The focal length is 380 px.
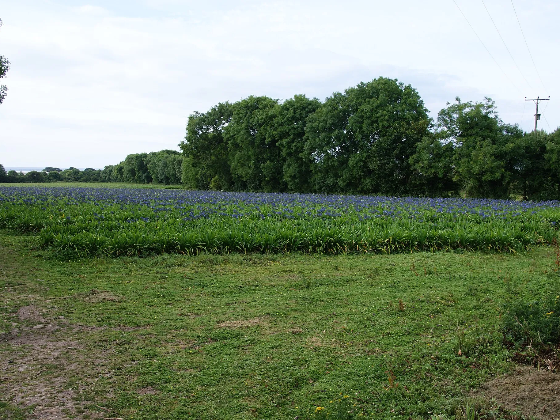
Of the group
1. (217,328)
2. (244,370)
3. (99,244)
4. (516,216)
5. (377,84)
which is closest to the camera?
(244,370)

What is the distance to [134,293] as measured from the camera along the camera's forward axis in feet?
18.2

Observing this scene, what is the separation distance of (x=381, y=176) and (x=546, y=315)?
84.9 feet

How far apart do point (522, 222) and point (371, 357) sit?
33.4 feet

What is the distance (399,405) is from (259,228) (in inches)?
276

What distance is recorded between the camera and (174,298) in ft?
17.4

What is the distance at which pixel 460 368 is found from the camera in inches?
126

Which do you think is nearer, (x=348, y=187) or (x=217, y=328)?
(x=217, y=328)

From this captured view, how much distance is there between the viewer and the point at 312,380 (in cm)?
314

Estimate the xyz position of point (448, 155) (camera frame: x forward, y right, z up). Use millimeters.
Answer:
(24527, 10818, 3492)

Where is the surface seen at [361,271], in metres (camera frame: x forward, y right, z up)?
(6.77, 1.46, -1.10)

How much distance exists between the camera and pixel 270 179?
3658 centimetres

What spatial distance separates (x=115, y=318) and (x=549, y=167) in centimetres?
2498

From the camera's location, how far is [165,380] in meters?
3.11

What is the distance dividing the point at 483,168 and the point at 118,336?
22931 mm

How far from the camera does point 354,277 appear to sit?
251 inches

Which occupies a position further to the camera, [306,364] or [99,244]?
[99,244]

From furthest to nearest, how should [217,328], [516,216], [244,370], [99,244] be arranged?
[516,216] → [99,244] → [217,328] → [244,370]

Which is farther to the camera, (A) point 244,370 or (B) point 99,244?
(B) point 99,244

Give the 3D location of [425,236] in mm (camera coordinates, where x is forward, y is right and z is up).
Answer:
(8939, 3409, -633)

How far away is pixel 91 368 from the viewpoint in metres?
3.28

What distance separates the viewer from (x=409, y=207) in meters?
14.7

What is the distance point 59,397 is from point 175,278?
3540 millimetres
